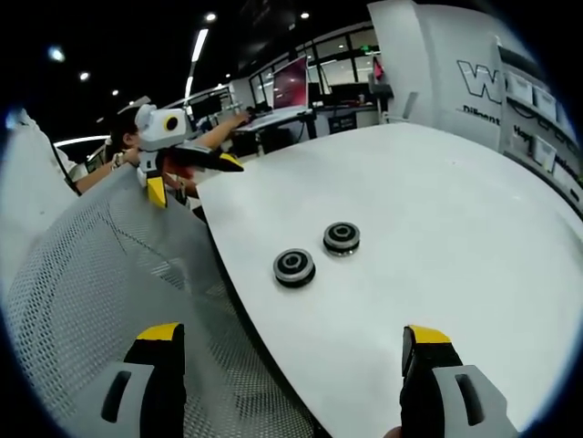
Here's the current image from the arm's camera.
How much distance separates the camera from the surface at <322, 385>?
11.4 centimetres.
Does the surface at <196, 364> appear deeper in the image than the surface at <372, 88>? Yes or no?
No.
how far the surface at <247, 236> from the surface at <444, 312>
26.5 centimetres.
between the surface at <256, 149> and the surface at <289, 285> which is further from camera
The surface at <256, 149>.
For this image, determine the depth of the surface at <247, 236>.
27.5 centimetres.
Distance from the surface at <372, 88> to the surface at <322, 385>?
255.0 centimetres.
